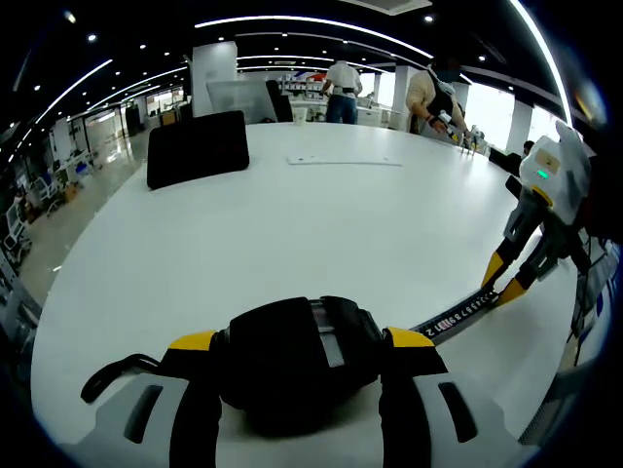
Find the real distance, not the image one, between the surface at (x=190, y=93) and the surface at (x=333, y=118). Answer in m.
Around 3.785 m.
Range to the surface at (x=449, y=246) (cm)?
The surface at (x=449, y=246) sits about 25.0 cm away.
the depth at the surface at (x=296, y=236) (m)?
Looks like 0.251 m.
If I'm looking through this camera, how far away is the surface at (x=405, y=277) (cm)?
Maybe 20.7 cm.
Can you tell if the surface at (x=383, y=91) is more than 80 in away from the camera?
Yes.
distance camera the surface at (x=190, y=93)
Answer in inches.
That's 136.5 in.
